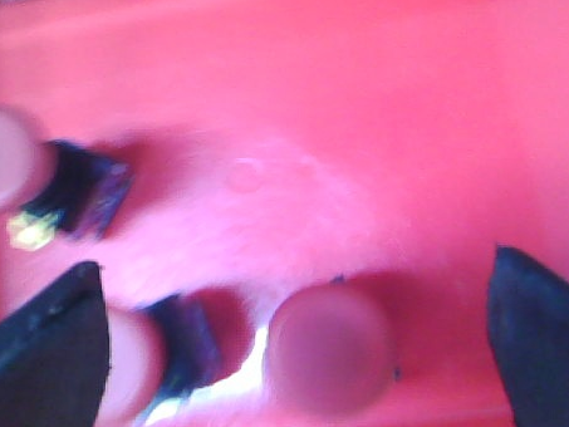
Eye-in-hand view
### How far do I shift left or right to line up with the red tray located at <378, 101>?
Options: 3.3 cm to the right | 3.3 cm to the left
3.3 cm to the right

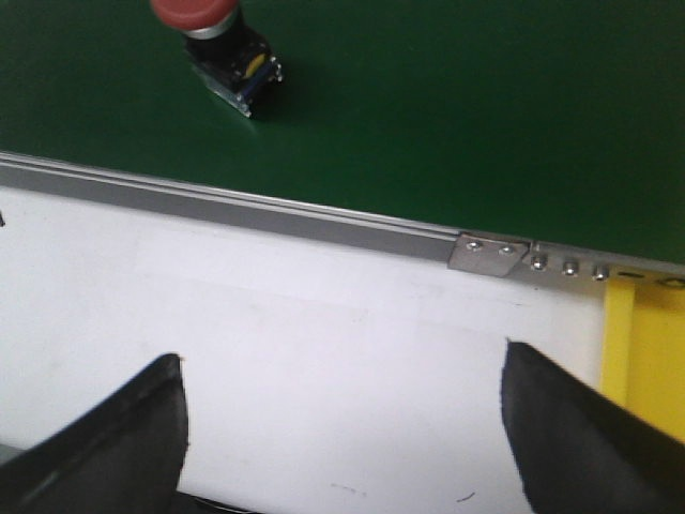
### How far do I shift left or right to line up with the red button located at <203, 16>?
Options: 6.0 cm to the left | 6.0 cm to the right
6.0 cm to the left

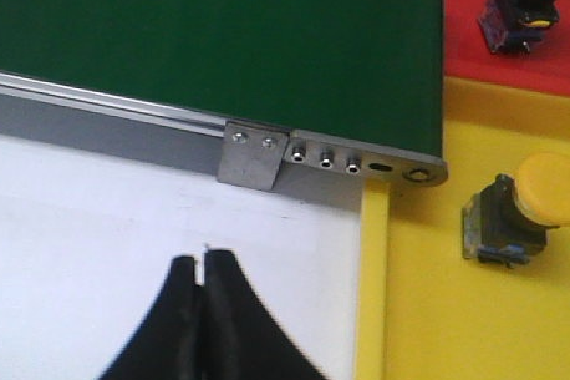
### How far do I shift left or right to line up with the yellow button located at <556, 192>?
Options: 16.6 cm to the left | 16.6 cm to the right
16.6 cm to the right

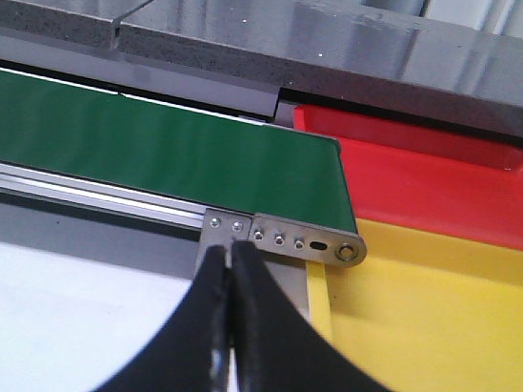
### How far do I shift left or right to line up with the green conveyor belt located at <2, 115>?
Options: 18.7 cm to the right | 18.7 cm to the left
18.7 cm to the left

